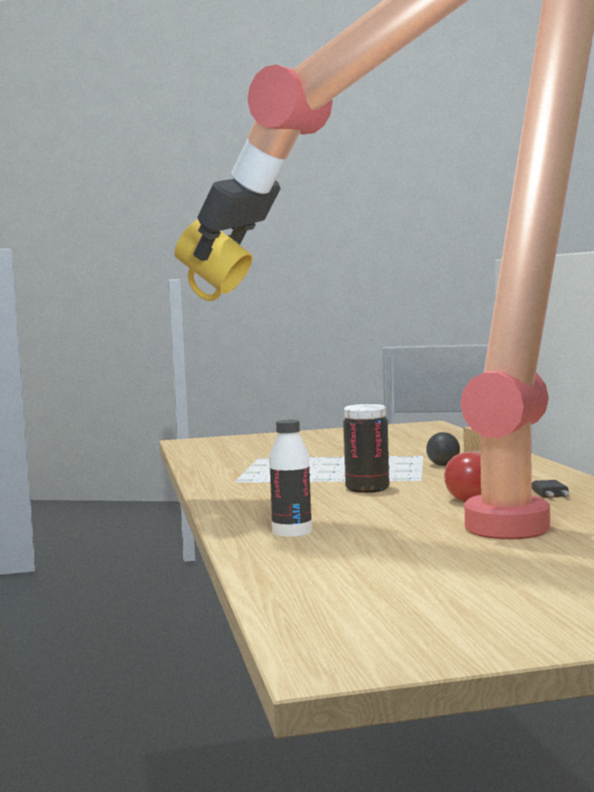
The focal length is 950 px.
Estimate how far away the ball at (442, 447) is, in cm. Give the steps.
Physical size ≈ 5.5 cm
Opposite edges: (430, 460), (454, 436)
Apparent size = √((454 - 430)² + (460 - 436)²) = 34 px
Distance = focal length · physical size / apparent size = 950 · 5.5 / 34 = 153.7 cm
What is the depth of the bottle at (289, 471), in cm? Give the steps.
Physical size ≈ 14.4 cm
Opposite edges: (287, 420), (292, 536)
Apparent size = √((292 - 287)² + (536 - 420)²) = 116 px
Distance = focal length · physical size / apparent size = 950 · 14.4 / 116 = 117.9 cm
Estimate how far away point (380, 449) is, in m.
1.401
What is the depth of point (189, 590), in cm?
337.3
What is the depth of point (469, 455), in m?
1.312
